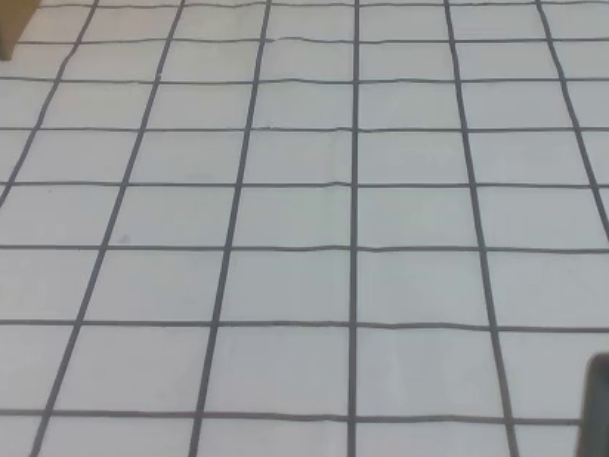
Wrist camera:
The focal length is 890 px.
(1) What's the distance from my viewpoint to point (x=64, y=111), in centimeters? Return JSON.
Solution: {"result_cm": 41.0}
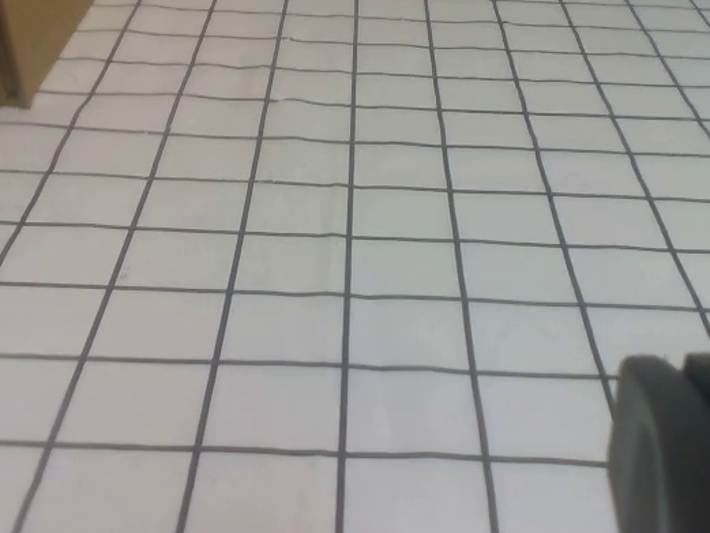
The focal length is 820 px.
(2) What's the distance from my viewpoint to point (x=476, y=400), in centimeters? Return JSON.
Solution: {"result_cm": 29.0}
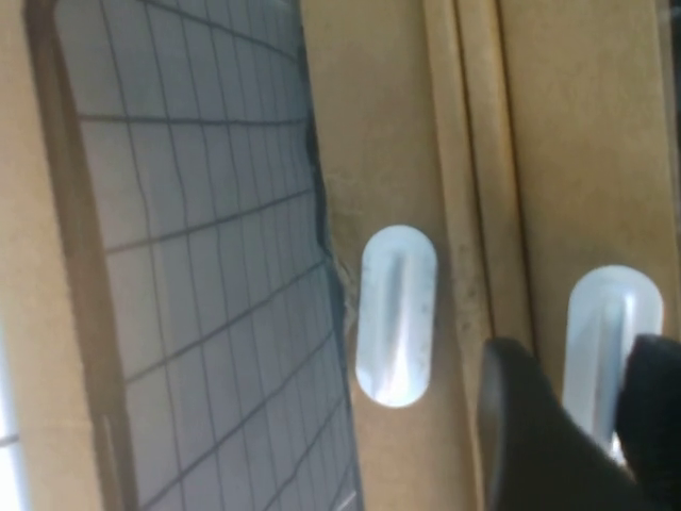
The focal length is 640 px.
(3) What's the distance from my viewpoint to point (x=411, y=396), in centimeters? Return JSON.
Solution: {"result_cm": 14.2}
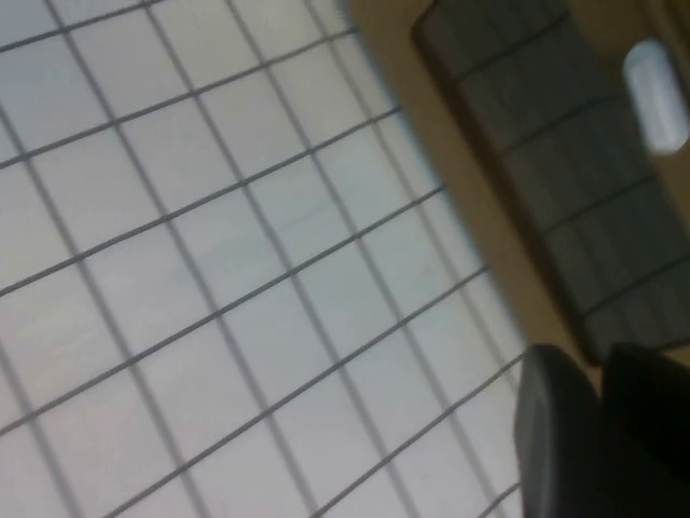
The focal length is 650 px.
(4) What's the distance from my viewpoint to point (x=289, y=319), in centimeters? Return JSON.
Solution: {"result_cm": 30.7}
